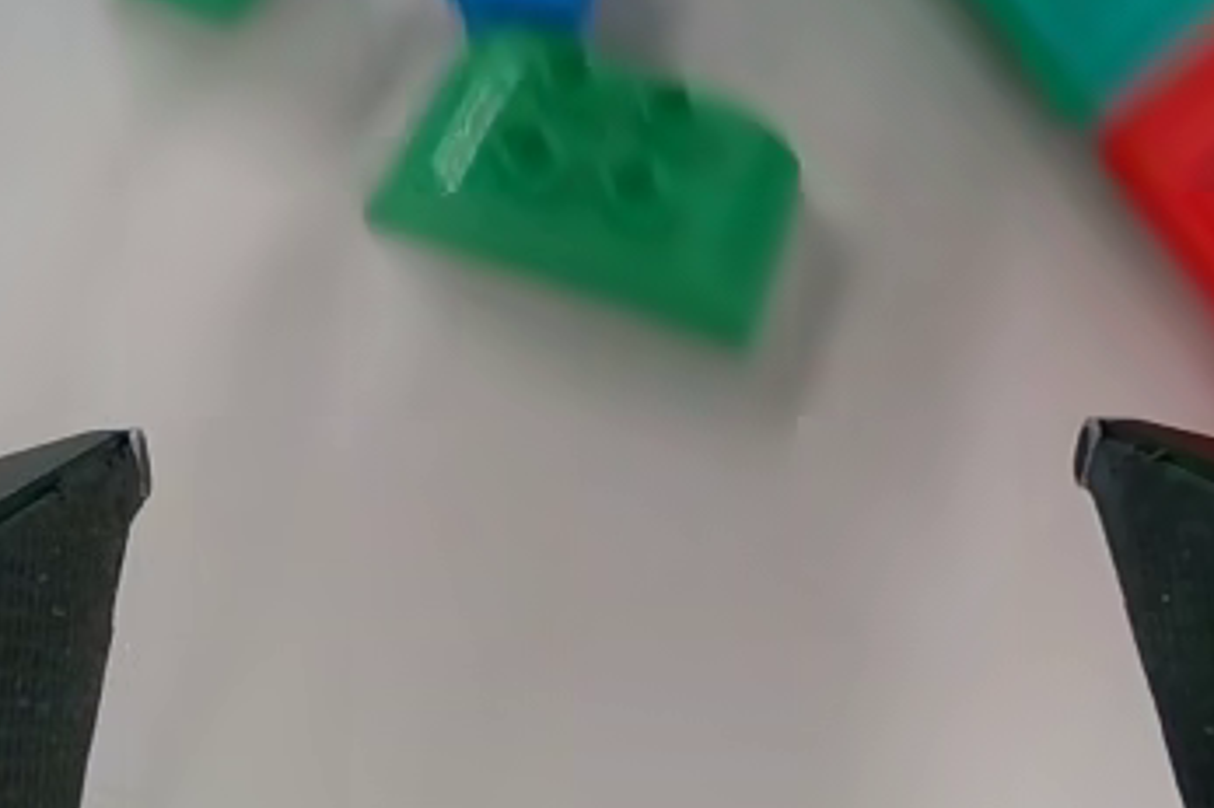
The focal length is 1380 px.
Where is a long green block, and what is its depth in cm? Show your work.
Pixel: (589, 176)
Edges: (420, 116), (785, 237)
Size in pixels = √((785 - 420)² + (237 - 116)²) = 385 px
Real size ≈ 5.9 cm
Depth = focal length × real size / size in pixels = 1380 × 5.9 / 385 = 21.1 cm
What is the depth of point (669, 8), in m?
0.240
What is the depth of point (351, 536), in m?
0.193
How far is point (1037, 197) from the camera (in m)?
0.223
